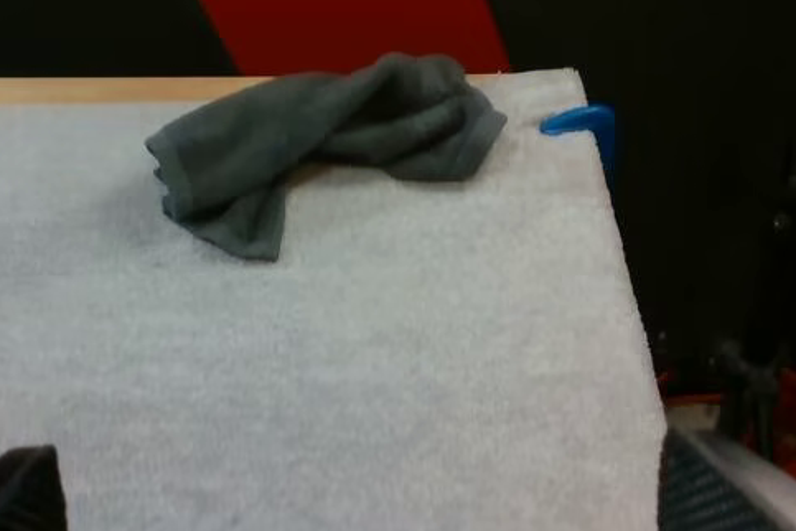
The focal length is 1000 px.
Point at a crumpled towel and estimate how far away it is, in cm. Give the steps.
Position in the image: (313, 144)
Edge pixels: (164, 214), (471, 85)
Size in pixels = √((471 − 164)² + (214 − 85)²) = 333 px
True size ≈ 24.1 cm
Depth = focal length × true size ÷ size in pixels = 1000 × 24.1 ÷ 333 = 72.4 cm
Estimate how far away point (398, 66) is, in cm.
69.8
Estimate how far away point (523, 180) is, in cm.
69.0
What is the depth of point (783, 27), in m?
1.051
